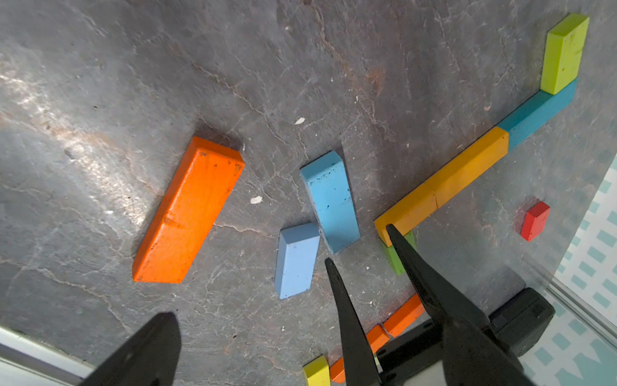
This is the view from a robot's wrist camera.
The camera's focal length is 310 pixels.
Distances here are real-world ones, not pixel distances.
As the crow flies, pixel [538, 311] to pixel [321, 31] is 78 centimetres.
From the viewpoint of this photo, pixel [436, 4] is 19 centimetres away.
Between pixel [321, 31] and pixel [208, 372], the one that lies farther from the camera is pixel [208, 372].
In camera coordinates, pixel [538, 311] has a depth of 69 centimetres.
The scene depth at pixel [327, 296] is 33 centimetres.
